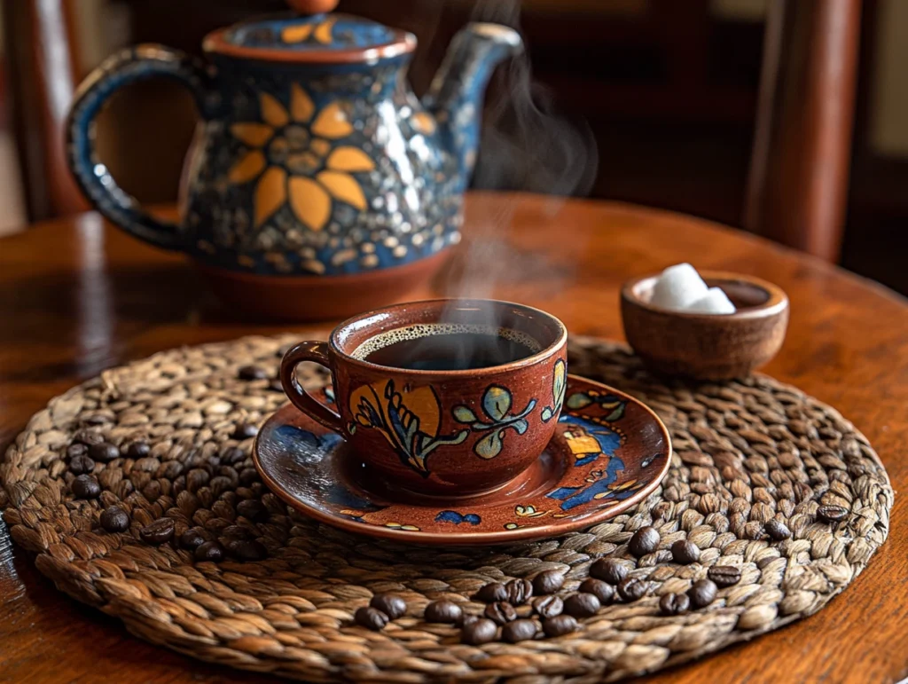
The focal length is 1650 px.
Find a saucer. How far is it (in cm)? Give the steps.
Position in the image: (519, 509)
Edge pixels: (271, 488), (668, 466)
Size in the image = √((668 − 271)² + (488 − 466)²) = 398 px
Actual size ≈ 14.1 cm
Depth = focal length × actual size / size in the image = 1650 × 14.1 / 398 = 58.5 cm
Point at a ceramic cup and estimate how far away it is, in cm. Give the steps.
Position in the image: (442, 389)
Edge pixels: (286, 389), (564, 389)
Size in the image = 564 − 286 = 278 px
Actual size ≈ 9.8 cm
Depth = focal length × actual size / size in the image = 1650 × 9.8 / 278 = 58.2 cm
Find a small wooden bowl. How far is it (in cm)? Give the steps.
Position in the image: (707, 331)
Edge pixels: (625, 331), (786, 326)
Size in the image = √((786 − 625)² + (331 − 326)²) = 161 px
Actual size ≈ 6.9 cm
Depth = focal length × actual size / size in the image = 1650 × 6.9 / 161 = 70.7 cm
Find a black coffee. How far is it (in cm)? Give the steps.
Position in the image: (450, 352)
Edge pixels: (367, 356), (530, 349)
Size in the image = √((530 − 367)² + (356 − 349)²) = 163 px
Actual size ≈ 6.1 cm
Depth = focal length × actual size / size in the image = 1650 × 6.1 / 163 = 61.7 cm
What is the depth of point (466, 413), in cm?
56.9
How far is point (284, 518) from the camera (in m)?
0.596
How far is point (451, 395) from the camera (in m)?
0.566
